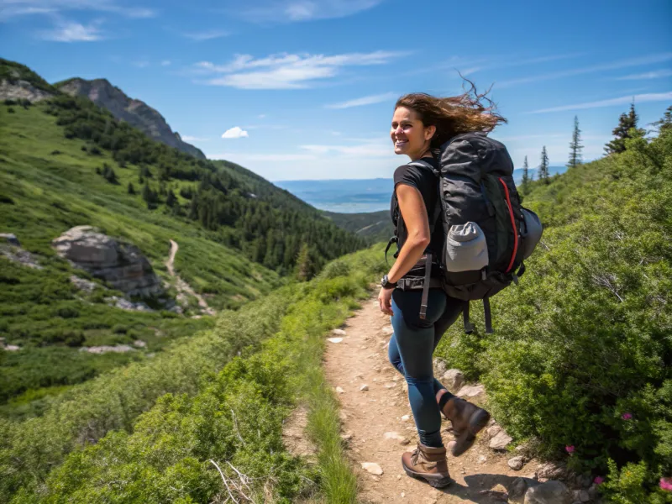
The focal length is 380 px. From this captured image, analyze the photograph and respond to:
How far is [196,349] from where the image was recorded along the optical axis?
10453mm

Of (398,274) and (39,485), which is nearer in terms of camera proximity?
(398,274)

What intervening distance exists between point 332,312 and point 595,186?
6732 millimetres

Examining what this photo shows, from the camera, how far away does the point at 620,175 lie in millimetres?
7840

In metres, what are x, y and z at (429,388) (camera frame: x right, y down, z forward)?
(0.70, 1.02, 2.88)

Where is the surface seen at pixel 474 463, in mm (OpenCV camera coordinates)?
(1224, 1872, 3396)

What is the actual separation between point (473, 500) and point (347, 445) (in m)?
1.48

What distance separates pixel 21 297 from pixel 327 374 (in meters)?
58.9

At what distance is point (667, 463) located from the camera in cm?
207

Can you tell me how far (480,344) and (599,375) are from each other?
1.88 metres

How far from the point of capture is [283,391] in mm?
4742

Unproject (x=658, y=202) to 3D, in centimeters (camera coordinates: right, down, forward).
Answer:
(326, -50, 388)

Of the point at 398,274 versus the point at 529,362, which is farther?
the point at 529,362

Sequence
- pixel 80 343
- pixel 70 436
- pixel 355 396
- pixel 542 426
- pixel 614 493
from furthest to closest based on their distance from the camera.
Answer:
1. pixel 80 343
2. pixel 70 436
3. pixel 355 396
4. pixel 542 426
5. pixel 614 493

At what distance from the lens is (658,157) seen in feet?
20.4

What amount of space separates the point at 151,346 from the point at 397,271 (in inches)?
2108

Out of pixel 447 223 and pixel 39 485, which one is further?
pixel 39 485

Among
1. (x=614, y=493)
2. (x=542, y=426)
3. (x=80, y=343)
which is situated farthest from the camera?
(x=80, y=343)

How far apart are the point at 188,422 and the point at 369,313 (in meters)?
6.69

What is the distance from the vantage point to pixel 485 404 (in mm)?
3789

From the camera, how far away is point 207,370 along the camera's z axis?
7039 mm

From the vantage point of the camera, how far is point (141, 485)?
2.96 meters

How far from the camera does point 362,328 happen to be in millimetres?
8820
